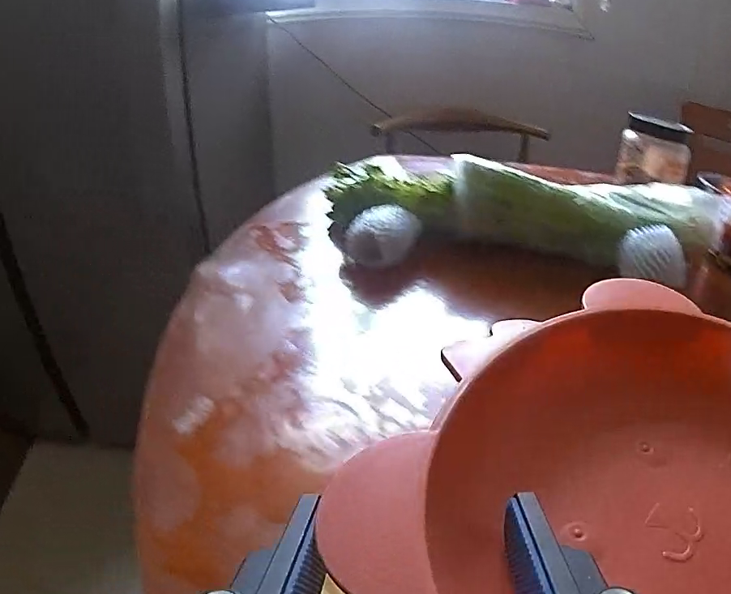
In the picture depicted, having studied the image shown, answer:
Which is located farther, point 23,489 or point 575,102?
point 575,102

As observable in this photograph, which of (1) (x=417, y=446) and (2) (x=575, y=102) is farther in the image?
(2) (x=575, y=102)

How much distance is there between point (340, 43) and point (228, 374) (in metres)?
1.216

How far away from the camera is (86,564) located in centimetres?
90.2

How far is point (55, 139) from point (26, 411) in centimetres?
82.9

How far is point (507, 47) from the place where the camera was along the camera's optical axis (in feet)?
4.114

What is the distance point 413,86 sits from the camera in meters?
1.332

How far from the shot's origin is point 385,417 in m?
0.294

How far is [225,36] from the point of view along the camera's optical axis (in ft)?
3.109

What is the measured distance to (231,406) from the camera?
0.304 meters

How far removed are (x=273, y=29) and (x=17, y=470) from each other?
1.432 meters

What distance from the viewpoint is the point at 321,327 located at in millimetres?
376

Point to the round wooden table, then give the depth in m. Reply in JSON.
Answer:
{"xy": [267, 379], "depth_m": 0.326}

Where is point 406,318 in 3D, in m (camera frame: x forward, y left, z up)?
(0.384, -0.032, -0.016)

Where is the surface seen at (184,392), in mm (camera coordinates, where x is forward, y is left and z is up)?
(316, 123, -61)

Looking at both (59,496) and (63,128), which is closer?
(63,128)

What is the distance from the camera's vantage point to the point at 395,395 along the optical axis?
311mm

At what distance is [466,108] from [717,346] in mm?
1328
